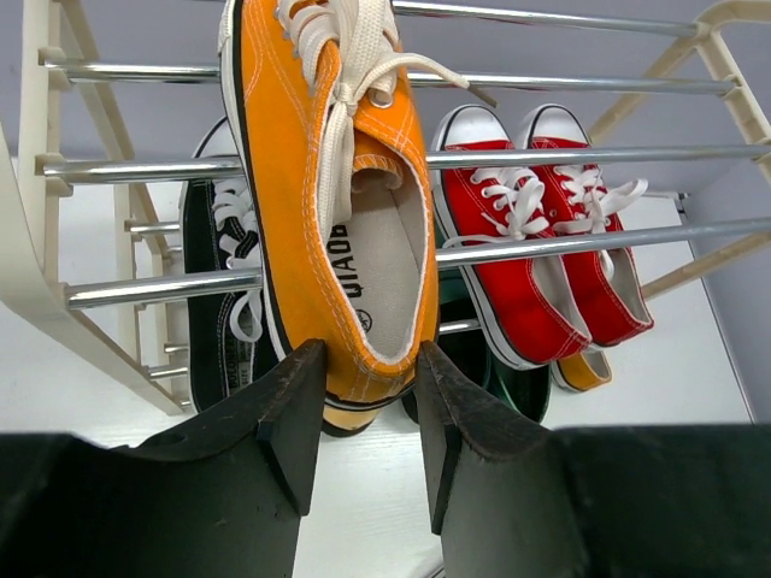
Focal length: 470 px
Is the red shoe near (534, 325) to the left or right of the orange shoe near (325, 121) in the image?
right
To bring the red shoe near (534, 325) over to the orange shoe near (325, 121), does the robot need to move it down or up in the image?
up
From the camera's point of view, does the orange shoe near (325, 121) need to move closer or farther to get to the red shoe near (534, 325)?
farther
